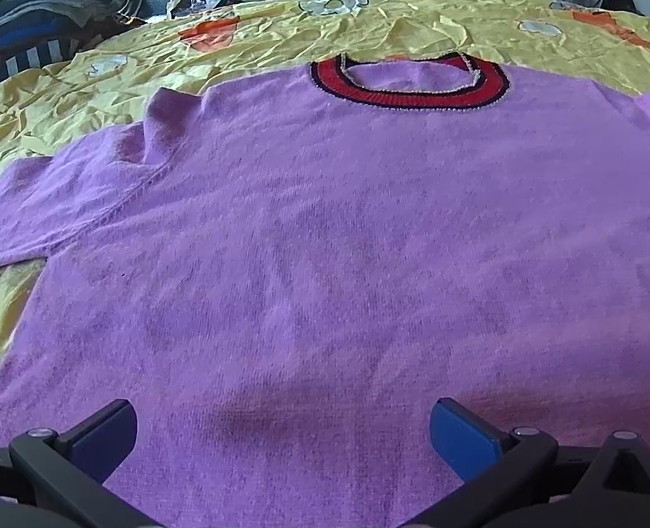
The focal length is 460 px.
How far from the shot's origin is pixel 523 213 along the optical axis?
0.757ft

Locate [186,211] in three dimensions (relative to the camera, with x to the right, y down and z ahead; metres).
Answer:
(-0.080, -0.031, 0.256)

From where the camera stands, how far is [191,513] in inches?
5.39

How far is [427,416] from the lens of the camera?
0.156 meters

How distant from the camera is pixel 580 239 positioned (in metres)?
0.213

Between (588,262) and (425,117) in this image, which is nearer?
(588,262)

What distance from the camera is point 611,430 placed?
14.0 centimetres

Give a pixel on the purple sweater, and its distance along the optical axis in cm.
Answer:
(320, 267), 21.4 cm

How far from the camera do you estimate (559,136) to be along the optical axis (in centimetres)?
28.4

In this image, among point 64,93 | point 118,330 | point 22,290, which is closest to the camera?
point 118,330

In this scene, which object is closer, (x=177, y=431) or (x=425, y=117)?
(x=177, y=431)

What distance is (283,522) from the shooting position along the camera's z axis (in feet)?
0.436

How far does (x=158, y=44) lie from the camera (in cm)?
55.1

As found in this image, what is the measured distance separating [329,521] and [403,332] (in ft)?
0.268

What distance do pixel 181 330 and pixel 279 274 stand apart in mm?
52

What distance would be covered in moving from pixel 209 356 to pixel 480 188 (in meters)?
0.172

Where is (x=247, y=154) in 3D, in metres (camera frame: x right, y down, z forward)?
(-0.050, -0.072, 0.292)

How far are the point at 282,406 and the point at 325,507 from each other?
4.3 centimetres
